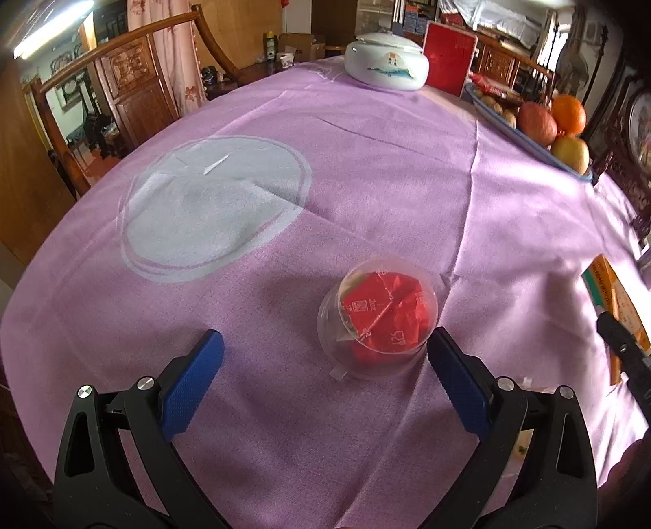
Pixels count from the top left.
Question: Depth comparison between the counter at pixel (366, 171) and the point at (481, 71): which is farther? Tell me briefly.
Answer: Looks like the point at (481, 71).

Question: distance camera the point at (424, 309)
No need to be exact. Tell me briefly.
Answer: Somewhere near 10 centimetres.

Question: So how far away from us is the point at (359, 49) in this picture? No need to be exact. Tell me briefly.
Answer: Somewhere near 27 centimetres.

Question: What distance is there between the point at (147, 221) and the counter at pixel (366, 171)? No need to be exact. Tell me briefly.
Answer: My estimate is 17 centimetres.

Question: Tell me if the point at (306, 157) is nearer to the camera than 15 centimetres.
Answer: no

